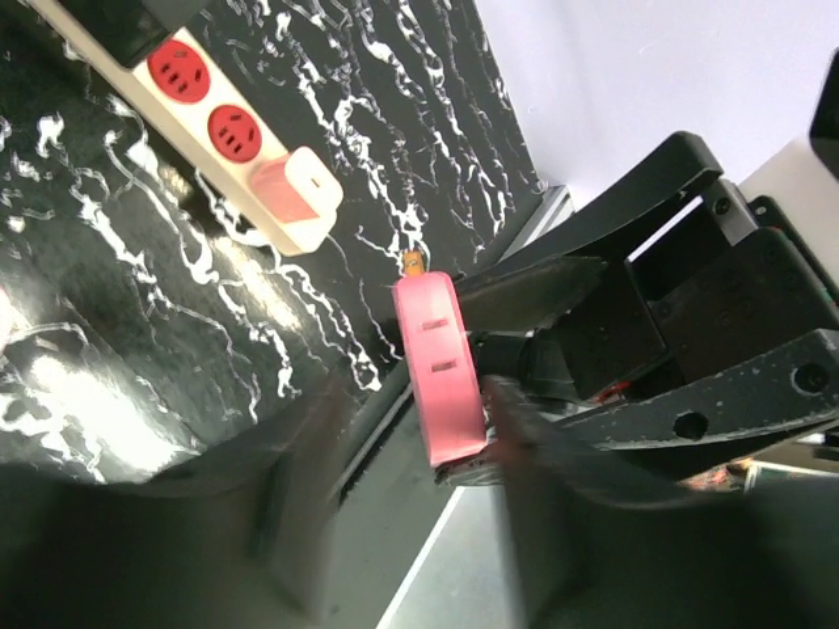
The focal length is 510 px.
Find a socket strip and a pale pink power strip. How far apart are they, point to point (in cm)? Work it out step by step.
Socket strip: pixel (286, 193), depth ≈ 31.6 cm
Pale pink power strip: pixel (447, 393), depth ≈ 14.3 cm
Gap in the image plane ≈ 13.4 cm
Depth gap = 31.6 − 14.3 = 17.3 cm
Straight-line distance = √(gap in the image plane² + depth gap²) = √(13.4² + 17.3²) = 21.9 cm
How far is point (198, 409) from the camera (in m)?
0.340
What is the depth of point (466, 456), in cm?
16.5
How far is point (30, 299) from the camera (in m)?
0.271
